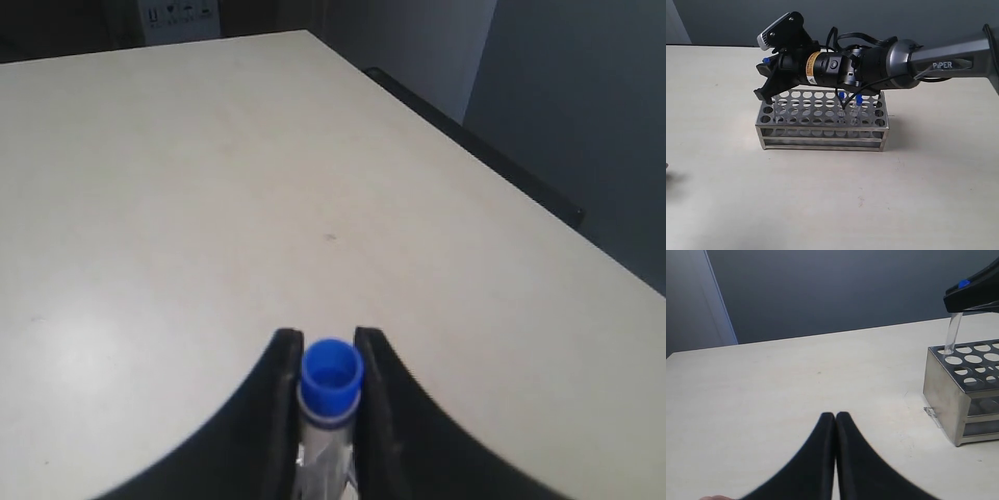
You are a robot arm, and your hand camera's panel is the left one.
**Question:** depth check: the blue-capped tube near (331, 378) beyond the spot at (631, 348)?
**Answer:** No

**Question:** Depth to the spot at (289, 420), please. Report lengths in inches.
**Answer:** 3.4 in

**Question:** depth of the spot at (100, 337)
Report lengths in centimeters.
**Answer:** 31.2 cm

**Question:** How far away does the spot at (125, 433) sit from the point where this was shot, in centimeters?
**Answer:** 26.9 cm

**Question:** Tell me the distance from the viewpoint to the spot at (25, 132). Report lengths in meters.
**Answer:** 0.474 m

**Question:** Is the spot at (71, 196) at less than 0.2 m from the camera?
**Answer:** No

